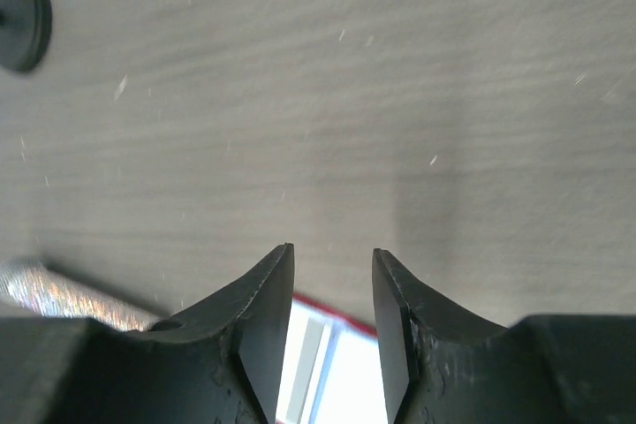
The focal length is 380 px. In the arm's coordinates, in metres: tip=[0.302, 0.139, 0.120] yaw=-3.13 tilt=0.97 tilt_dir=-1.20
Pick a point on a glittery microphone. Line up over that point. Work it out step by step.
Glittery microphone: at (26, 286)
Spot straight below the gripper: (409, 240)
Gap right in the image ≈ -0.380 m
Gap up in the image ≈ -0.059 m
Image right, in the arm's axes = (cos(yaw), sin(yaw)) = (cos(-3.13), sin(-3.13)) = (-1.000, -0.012)
Image up, in the arm's axes = (-sin(yaw), cos(yaw)) = (0.012, -1.000)
Move = gap right · image right + gap up · image up = -0.380 · (-1.000, -0.012) + (-0.059) · (0.012, -1.000) = (0.379, 0.064) m
New position = tip + move = (0.302, 0.139) + (0.379, 0.064) = (0.681, 0.203) m
Distance to move = √(0.379² + 0.064²) = 0.384 m
Already lined up (within 0.02 m)? 0.384 ≥ 0.02, so no
